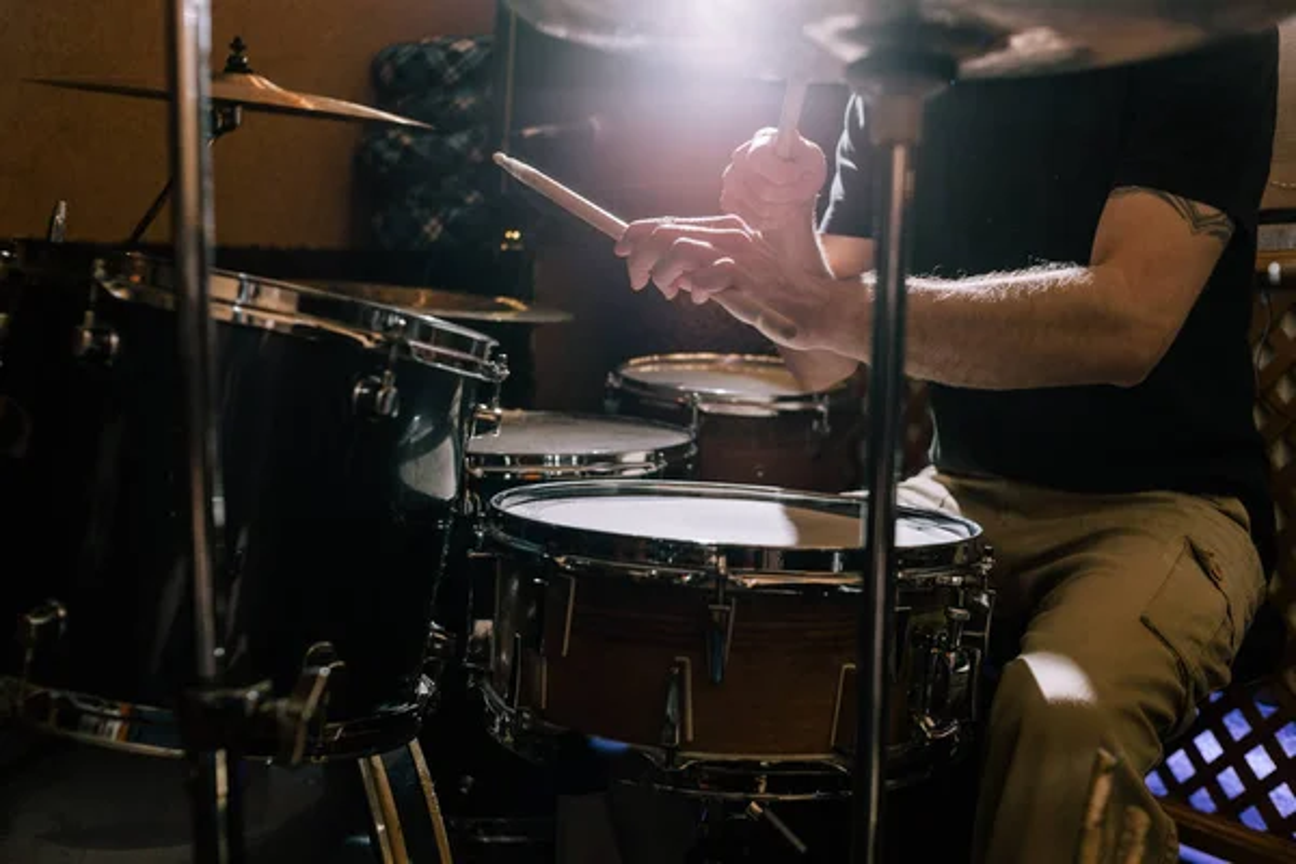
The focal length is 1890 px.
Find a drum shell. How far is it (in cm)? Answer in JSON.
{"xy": [672, 625], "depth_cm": 137.6}
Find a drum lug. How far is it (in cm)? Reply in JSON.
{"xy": [949, 679], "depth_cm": 142.8}
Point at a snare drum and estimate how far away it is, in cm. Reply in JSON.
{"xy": [724, 629], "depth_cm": 136.1}
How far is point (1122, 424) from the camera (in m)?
1.65
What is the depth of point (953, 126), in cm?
177.9
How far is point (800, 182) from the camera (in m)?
1.61
